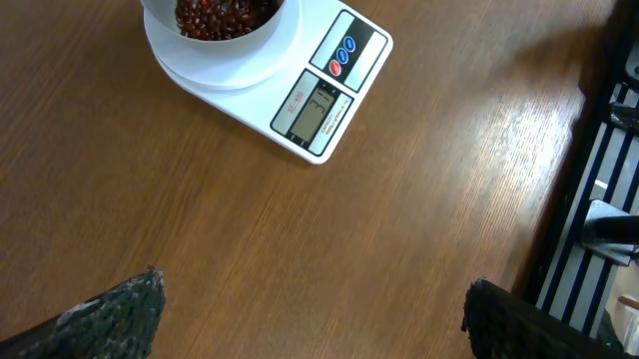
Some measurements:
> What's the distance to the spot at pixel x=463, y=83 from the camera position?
I'd estimate 0.337 m.
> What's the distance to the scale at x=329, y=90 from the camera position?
I'd estimate 0.308 m.
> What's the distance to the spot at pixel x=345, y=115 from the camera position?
I'd estimate 0.309 m.
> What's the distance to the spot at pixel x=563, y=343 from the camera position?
I'd estimate 0.062 m.
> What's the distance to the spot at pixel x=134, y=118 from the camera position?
I'd estimate 0.314 m.
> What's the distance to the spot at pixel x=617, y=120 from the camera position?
I'd estimate 0.318 m.
